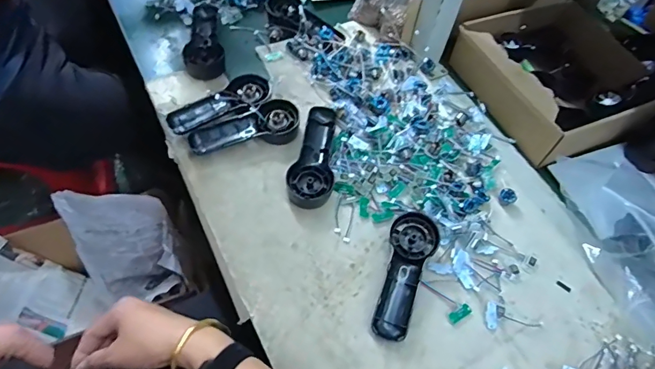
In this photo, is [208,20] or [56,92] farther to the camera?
[56,92]

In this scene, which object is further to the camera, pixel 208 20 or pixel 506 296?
pixel 208 20

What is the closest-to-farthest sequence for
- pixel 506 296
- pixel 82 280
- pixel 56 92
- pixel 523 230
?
pixel 506 296 < pixel 523 230 < pixel 56 92 < pixel 82 280

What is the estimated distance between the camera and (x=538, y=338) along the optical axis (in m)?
0.478

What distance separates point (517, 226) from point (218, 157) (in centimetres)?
41.0

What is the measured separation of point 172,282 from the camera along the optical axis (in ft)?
3.081

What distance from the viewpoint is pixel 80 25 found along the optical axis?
1.100 meters

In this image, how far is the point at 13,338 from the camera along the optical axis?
1.425 feet

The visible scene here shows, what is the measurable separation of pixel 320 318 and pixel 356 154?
0.735 feet

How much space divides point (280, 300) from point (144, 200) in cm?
52.4

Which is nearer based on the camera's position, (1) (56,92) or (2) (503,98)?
(2) (503,98)

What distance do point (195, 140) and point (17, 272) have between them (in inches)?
24.97

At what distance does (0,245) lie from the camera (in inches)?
35.02

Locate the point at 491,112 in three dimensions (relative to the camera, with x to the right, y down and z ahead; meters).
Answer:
(0.260, -0.114, 0.667)

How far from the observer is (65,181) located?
98.2 centimetres

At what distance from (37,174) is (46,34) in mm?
294

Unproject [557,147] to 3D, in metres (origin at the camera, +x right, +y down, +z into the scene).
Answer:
(0.316, -0.051, 0.576)

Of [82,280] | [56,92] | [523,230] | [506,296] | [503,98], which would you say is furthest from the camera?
[82,280]

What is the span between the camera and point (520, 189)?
589 millimetres

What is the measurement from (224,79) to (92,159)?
0.515 metres

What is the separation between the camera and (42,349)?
448 mm

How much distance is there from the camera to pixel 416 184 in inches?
22.39

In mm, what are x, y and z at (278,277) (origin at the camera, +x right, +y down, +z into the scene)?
(-56, 109, 499)
